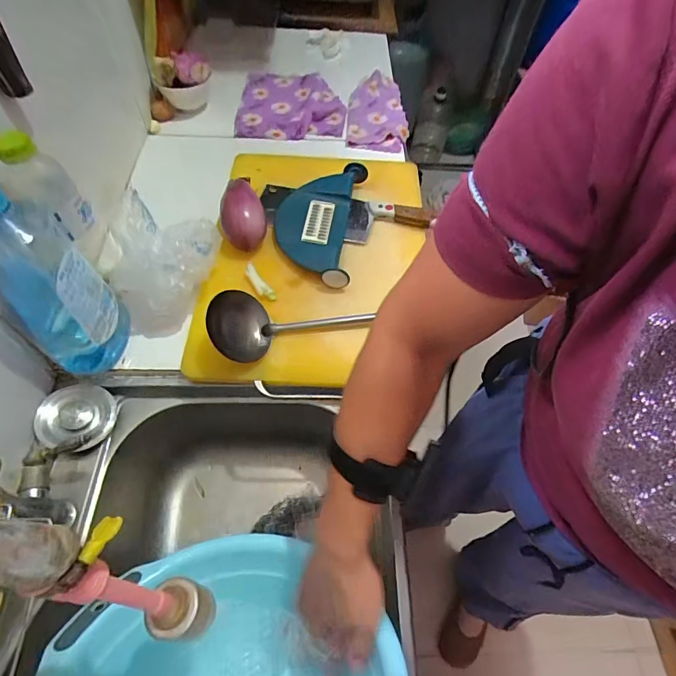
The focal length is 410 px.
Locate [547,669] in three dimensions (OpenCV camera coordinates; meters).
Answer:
(0.547, 0.863, 1.060)

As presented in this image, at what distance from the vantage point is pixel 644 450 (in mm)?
224

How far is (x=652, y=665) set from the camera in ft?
3.428

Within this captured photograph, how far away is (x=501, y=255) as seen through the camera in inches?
9.36

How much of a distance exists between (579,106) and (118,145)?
0.877 m

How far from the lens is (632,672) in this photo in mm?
1039

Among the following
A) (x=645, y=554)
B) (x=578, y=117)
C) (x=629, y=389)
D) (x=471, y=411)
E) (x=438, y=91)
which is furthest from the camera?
(x=438, y=91)

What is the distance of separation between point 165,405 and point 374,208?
434 millimetres

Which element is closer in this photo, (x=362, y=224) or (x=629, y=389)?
(x=629, y=389)

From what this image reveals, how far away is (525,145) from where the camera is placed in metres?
0.202

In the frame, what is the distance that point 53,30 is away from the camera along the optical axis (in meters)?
0.619

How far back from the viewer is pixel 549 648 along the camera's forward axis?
1.081 meters

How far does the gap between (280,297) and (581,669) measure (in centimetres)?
126.0

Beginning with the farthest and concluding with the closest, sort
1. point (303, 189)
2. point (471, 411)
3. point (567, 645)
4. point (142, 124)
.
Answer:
point (567, 645)
point (142, 124)
point (303, 189)
point (471, 411)

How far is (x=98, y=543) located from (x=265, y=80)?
95.3cm

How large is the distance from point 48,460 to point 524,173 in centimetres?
51.0

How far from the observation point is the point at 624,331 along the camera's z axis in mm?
209

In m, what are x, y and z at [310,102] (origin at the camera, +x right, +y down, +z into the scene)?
(-0.059, -0.496, 0.856)

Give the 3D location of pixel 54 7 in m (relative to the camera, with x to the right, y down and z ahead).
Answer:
(-0.412, -0.480, 0.591)

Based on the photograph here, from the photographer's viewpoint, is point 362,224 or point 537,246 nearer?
point 537,246

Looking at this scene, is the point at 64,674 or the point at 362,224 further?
the point at 362,224

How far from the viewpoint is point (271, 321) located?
542 millimetres

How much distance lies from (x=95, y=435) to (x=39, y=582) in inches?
13.00
